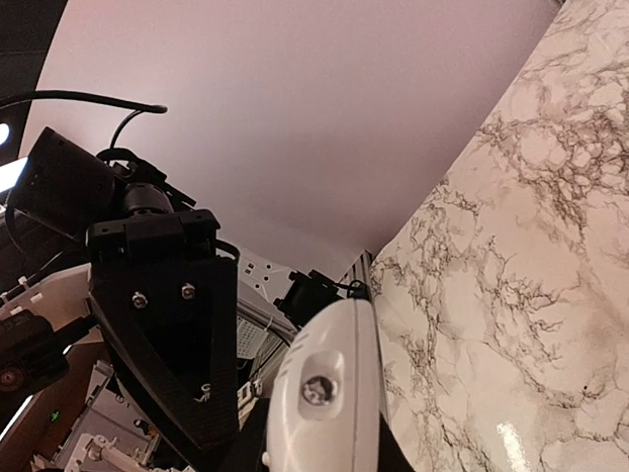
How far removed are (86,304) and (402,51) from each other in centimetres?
65.3

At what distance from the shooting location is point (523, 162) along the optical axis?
0.40 metres

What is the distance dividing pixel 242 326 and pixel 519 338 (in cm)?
95.1

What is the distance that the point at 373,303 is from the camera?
1.941 feet

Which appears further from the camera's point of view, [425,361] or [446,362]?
[425,361]

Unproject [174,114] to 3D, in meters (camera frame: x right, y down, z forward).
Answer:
(-0.292, -0.255, 0.660)

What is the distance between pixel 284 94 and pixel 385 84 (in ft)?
0.65

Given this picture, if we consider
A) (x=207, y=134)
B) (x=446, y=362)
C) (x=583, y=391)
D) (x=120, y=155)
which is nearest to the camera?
(x=583, y=391)

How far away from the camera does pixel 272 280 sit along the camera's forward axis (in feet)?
1.71

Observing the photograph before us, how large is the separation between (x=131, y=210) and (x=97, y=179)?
3.0 centimetres

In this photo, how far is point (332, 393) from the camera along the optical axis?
52 millimetres

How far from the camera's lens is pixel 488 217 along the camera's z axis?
42.1 centimetres

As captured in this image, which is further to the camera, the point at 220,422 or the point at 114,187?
the point at 114,187

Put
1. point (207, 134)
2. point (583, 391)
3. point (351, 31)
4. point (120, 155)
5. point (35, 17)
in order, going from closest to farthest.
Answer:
point (583, 391) → point (120, 155) → point (351, 31) → point (207, 134) → point (35, 17)

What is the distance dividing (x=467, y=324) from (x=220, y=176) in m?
0.56

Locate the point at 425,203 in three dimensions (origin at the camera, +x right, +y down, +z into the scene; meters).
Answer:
(0.207, -0.060, 0.627)

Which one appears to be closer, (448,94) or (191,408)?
(191,408)

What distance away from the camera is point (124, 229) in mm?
139

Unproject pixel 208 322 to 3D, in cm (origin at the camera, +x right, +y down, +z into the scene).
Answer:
(-4.5, 3.7, 14.1)

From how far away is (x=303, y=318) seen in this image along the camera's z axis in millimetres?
523

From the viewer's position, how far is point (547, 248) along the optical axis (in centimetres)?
29.9

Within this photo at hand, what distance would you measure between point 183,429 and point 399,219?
0.68 meters

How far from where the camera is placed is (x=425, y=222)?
584 mm
